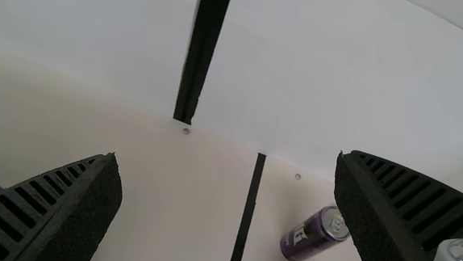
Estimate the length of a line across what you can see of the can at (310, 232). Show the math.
Actual span ≈ 5.3 cm
Edges: (305, 220), (320, 251)
Span in the image = sqrt((320 - 305)^2 + (251 - 220)^2) = 34 px
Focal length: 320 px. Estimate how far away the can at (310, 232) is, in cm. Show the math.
Depth = focal length * actual span / span in the image = 320 * 5.3 / 34 = 49.9 cm
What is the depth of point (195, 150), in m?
0.64
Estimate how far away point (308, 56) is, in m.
0.47
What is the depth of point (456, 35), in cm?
40.0
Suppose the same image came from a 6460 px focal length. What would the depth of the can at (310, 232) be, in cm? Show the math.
Depth = focal length * actual span / span in the image = 6460 * 5.3 / 34 = 1007.0 cm
